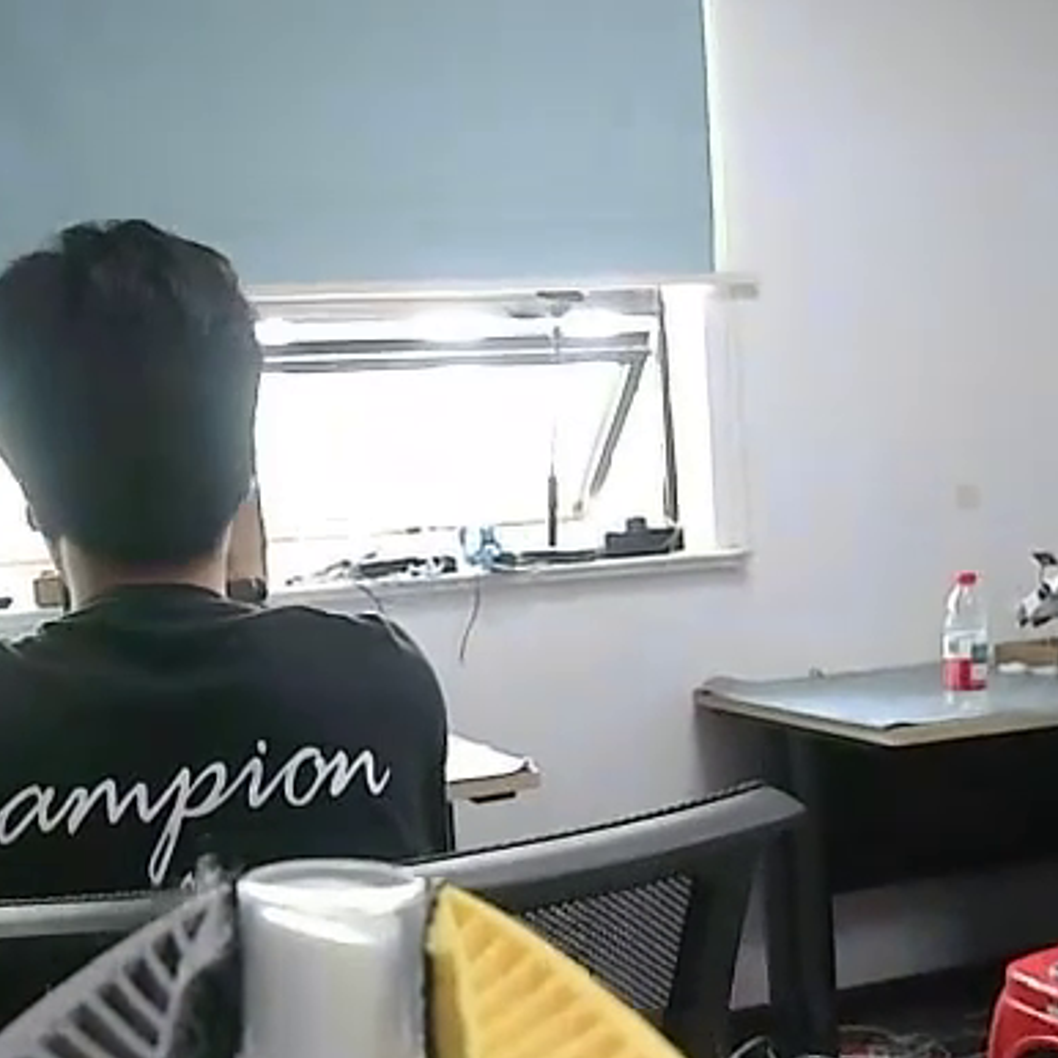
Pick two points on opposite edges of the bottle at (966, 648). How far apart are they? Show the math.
Actual size ≈ 17.2 cm
Edge pixels: (966, 571), (966, 692)
Size in pixels = 692 - 571 = 121 px
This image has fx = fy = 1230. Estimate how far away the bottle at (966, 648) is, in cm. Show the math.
Depth = focal length × actual size / size in pixels = 1230 × 17.2 / 121 = 174.8 cm
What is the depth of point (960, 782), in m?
1.977
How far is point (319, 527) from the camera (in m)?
2.016
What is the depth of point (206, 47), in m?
1.781
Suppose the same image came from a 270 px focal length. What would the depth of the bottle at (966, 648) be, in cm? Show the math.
Depth = focal length × actual size / size in pixels = 270 × 17.2 / 121 = 38.4 cm
